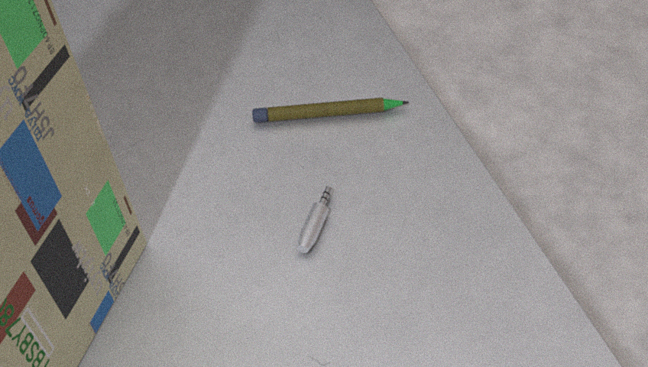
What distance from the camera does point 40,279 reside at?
0.938ft

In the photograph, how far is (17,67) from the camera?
25.0 cm

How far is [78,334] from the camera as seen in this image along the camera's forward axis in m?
0.320

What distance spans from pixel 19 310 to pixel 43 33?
101 mm

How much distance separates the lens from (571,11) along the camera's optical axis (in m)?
1.473

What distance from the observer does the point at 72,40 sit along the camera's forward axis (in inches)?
18.84

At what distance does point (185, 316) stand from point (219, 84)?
0.157 metres

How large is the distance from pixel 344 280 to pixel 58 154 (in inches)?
5.44

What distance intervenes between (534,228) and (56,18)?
967 millimetres

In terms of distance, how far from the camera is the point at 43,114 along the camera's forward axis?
269mm

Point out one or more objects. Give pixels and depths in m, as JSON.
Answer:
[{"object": "pen", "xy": [324, 109], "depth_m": 0.413}]

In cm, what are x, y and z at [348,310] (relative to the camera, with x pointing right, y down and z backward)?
(1.1, 5.7, -33.6)

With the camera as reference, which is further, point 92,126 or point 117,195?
point 117,195

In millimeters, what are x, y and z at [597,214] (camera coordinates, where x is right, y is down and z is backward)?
(415, 47, -1141)

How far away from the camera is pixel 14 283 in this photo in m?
0.271

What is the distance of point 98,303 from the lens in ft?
1.089

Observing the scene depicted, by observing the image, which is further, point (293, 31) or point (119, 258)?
point (293, 31)

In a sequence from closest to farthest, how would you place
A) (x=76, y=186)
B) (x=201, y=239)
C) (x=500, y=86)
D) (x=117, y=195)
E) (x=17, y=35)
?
(x=17, y=35)
(x=76, y=186)
(x=117, y=195)
(x=201, y=239)
(x=500, y=86)
